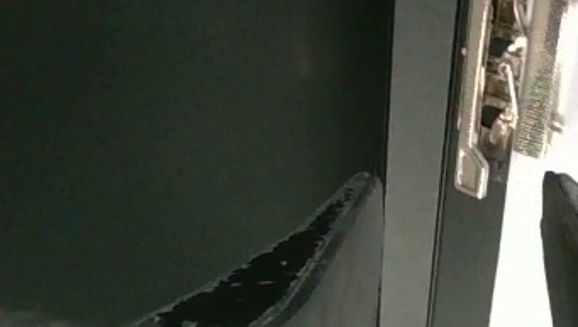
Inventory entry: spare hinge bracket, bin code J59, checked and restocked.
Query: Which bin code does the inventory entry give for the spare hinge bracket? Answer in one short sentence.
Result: The bin code is J59.
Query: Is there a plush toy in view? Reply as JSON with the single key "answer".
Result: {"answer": "no"}
Query: how far away is the spot at 387,97 from the camera in this shot
Result: 22.4 centimeters
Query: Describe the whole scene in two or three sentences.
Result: Most of the view is filled by a dark, plain surface, with a dark, rough-edged pointed shape rising from the bottom. A grey vertical strip runs from top to bottom to the right of it. Beyond the strip, at the upper right, is a shiny metallic part with a textured piece beside it, next to a bright white area.
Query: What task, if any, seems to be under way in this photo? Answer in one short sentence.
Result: No clear task can be made out from this close, dim view.
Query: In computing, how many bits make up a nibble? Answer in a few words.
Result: Four bits
